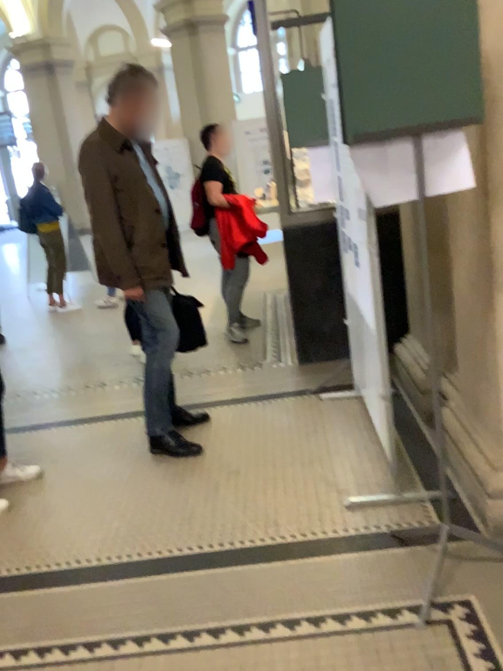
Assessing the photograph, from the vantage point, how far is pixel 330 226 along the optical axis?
442 cm

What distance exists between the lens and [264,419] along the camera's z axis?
396 centimetres

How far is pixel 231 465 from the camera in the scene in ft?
11.1

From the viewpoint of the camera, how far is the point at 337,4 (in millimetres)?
1863

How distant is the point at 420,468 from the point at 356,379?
1.68 ft

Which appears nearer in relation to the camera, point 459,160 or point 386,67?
point 386,67

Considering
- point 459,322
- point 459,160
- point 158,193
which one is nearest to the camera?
point 459,160

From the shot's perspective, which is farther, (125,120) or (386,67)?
(125,120)

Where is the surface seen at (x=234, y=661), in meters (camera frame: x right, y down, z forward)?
(-0.05, 0.96, 2.06)

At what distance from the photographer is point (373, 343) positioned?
3.16m

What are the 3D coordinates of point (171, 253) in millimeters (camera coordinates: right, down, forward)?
(-431, -443, 3775)

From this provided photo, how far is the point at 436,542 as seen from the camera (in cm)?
245

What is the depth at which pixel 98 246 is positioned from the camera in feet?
11.4

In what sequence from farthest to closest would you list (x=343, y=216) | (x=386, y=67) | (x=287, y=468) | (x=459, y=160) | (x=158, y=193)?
(x=158, y=193), (x=287, y=468), (x=343, y=216), (x=459, y=160), (x=386, y=67)

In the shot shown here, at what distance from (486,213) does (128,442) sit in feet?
7.73

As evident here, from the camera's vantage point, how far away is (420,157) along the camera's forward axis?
6.80 feet

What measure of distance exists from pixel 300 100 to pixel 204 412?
1848mm

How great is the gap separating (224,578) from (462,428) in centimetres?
116

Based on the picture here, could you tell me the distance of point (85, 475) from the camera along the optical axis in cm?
351

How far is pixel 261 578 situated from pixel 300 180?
231 cm

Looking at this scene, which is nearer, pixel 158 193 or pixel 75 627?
pixel 75 627

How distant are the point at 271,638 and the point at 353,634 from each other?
251mm

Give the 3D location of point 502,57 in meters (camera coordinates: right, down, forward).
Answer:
(0.78, -0.86, 2.18)
